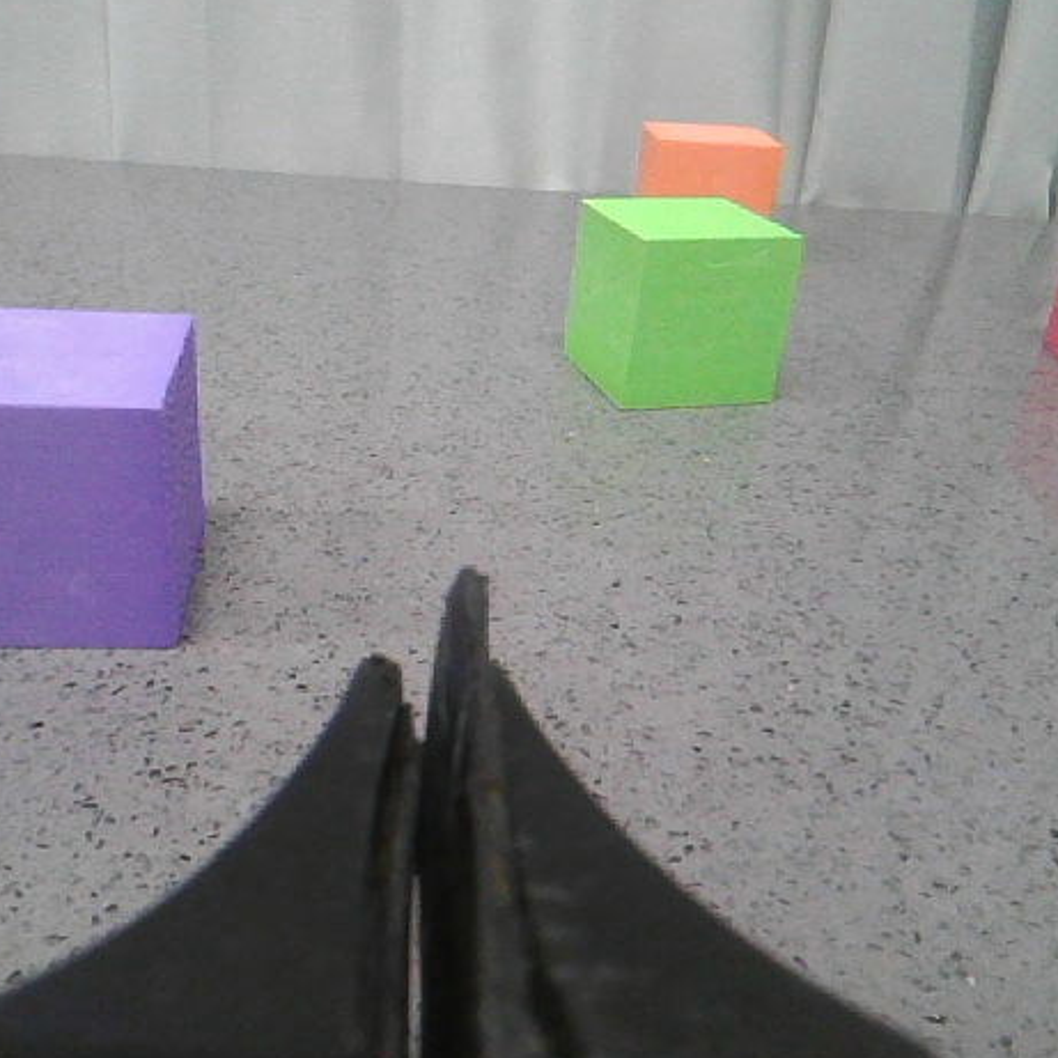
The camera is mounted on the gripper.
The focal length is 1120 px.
Q: If you crop this photo a little at a time from the bottom edge, which of the purple cube at (35, 444) or the orange cube at (687, 159) gets cut off first?
A: the purple cube
Q: If you rotated the image a full 360 degrees, which side of the green cube at (682, 278) would the purple cube at (35, 444) be on, left or right?
A: left
Q: With a barrier placed midway between the purple cube at (35, 444) and the green cube at (682, 278), which side of it in the image, left or right, would the arm reach to grab the purple cube at (35, 444)?
A: left
